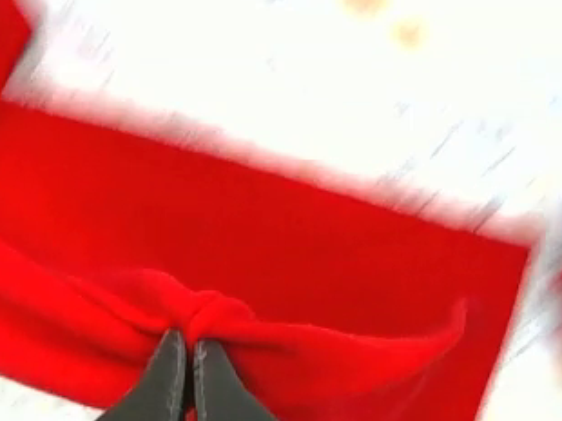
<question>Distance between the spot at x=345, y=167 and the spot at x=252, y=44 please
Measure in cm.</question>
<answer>roughly 10.3cm</answer>
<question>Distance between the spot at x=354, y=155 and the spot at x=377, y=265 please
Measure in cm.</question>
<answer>roughly 7.1cm</answer>
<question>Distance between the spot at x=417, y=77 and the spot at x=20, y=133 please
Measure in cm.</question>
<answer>roughly 25.5cm</answer>
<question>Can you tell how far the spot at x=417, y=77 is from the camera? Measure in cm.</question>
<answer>roughly 45.9cm</answer>
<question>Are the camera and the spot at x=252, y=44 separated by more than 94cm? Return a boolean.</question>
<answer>false</answer>
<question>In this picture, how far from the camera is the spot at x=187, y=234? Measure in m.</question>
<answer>roughly 0.428m</answer>
